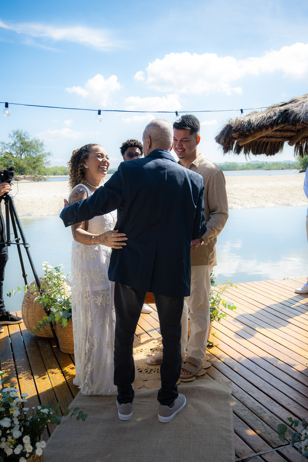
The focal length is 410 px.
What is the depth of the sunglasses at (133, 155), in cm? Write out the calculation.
Endpoints: (124, 154), (141, 155)
Physical span ≈ 16.4 cm
Span in the image = √((141 - 124)² + (155 - 154)²) = 17 px
Depth = focal length · physical span / span in the image = 410 · 16.4 / 17 = 395.5 cm
